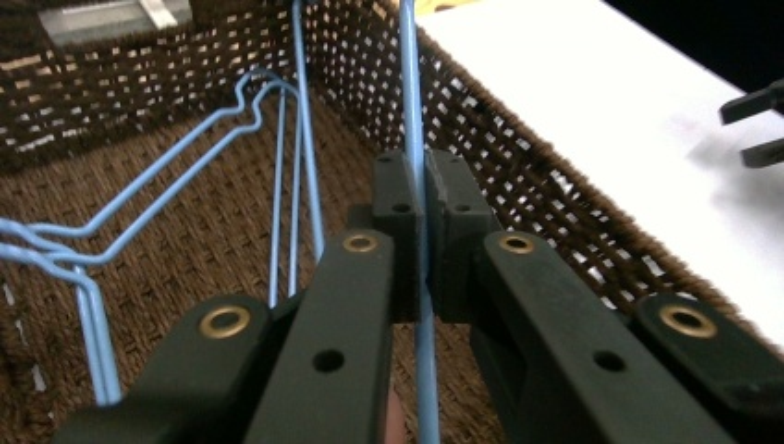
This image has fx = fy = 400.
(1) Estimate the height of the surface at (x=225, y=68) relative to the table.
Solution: Its height is 2.4cm.
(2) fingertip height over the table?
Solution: The drop is 15.4cm.
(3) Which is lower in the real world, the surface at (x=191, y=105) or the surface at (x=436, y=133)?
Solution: The surface at (x=191, y=105) is lower.
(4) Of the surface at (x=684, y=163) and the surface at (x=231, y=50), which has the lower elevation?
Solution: The surface at (x=684, y=163) is lower.
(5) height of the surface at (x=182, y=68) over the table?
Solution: Its height is 3.3cm.
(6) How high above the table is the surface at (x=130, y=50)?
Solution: Its height is 5.4cm.
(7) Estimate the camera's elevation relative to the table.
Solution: It's 23.7cm up.
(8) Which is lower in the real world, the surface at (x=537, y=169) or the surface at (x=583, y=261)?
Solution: The surface at (x=583, y=261) is lower.
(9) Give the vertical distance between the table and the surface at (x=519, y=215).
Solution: Its height is 7.2cm.
